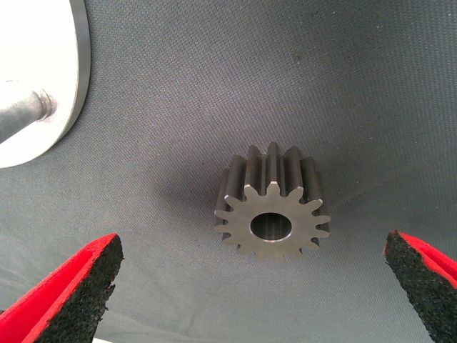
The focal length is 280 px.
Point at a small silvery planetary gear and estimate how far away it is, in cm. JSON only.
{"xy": [270, 210], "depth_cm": 9.4}
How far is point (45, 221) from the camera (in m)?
0.151
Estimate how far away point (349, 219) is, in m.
0.125
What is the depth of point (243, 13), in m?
0.081
